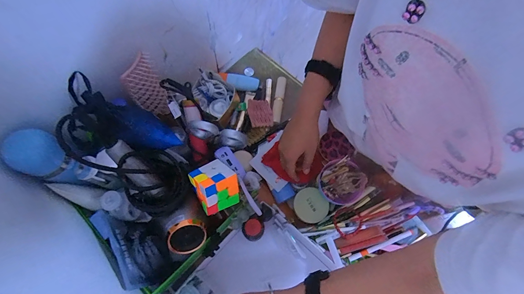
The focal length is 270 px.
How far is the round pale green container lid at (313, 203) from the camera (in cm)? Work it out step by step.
Endpoints: (312, 187), (312, 224)
Physical size ~ 7.7 cm
Apparent size = 224 - 187 = 37 px
Distance from the camera = focal length * physical size / apparent size = 270 * 7.7 / 37 = 56.2 cm
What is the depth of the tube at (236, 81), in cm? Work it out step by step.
Endpoints: (218, 74), (259, 80)
Physical size ~ 10.1 cm
Apparent size = sqrt((259 - 218)**2 + (80 - 74)**2) = 41 px
Distance from the camera = focal length * physical size / apparent size = 270 * 10.1 / 41 = 66.5 cm
